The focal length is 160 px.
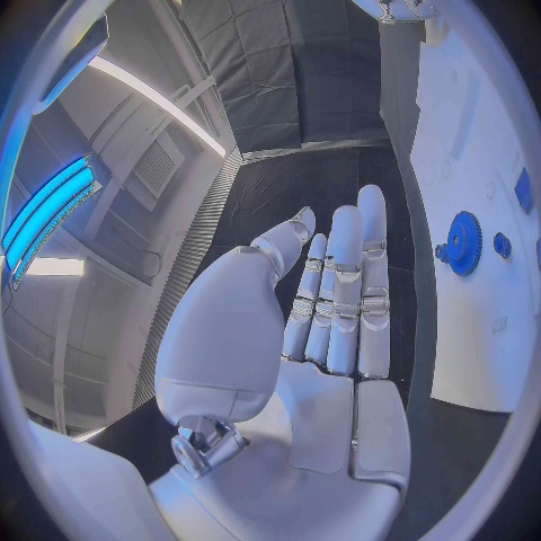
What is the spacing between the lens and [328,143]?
3.474 ft

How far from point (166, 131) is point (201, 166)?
610mm

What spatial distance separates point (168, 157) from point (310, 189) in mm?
1754

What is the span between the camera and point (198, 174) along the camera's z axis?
5.558 feet

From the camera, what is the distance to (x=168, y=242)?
139.1 centimetres

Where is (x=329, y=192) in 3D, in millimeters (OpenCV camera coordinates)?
(356, -409, 888)

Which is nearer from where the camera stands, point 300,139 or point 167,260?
point 300,139

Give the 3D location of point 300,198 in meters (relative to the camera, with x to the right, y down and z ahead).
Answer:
(0.175, -0.386, 0.952)

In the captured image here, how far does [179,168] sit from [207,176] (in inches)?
18.27

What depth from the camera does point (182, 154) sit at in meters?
1.606

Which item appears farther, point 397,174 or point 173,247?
point 173,247

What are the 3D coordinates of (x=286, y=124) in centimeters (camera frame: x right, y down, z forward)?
(10.5, -93.9, 100.2)

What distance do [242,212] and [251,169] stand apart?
428 mm

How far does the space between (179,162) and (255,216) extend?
1.492 meters

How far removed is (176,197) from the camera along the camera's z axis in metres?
1.587

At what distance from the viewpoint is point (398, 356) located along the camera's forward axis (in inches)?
19.84

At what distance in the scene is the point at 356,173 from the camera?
0.862 metres

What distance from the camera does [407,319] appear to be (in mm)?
533

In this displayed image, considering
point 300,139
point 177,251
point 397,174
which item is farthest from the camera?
point 177,251

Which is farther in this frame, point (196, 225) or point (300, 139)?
point (196, 225)

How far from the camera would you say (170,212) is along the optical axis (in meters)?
1.518

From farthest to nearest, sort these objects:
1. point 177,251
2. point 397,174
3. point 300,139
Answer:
point 177,251 > point 300,139 > point 397,174

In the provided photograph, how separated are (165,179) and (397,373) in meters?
2.451
